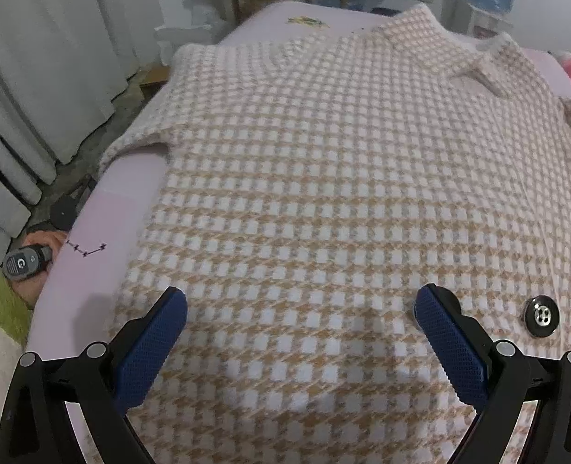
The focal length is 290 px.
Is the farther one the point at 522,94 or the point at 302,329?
the point at 522,94

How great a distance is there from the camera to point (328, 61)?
22.6cm

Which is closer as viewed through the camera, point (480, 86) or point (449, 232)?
point (449, 232)

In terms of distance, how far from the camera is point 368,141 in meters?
0.178

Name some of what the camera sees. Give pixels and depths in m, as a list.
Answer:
- coat (341,185): 0.162 m

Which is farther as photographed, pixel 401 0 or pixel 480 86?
pixel 401 0

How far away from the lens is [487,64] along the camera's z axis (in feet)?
0.733

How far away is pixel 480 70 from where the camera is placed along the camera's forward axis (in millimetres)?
219

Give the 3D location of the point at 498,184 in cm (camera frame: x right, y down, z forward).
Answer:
(14.6, -3.0, 15.4)

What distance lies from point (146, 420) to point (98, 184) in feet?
0.593

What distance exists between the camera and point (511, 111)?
19.5cm

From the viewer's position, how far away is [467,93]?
20.8 centimetres

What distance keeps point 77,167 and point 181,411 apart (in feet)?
3.753

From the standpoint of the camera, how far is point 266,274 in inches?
5.54

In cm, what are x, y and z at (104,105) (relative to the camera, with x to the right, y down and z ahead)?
(-78.2, -51.9, 94.8)

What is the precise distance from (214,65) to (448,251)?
0.784ft

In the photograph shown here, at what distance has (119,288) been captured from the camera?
0.462ft

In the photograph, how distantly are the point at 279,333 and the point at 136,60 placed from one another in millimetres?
1448
